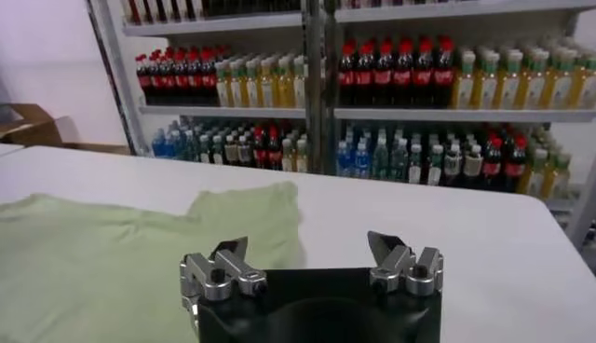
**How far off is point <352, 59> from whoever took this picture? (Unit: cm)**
118.0cm

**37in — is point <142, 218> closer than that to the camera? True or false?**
True

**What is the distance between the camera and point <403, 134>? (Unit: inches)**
54.3in

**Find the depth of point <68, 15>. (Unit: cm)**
215.8cm

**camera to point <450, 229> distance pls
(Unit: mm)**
418mm

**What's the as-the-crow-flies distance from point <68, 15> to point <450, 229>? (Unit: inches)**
110.5in

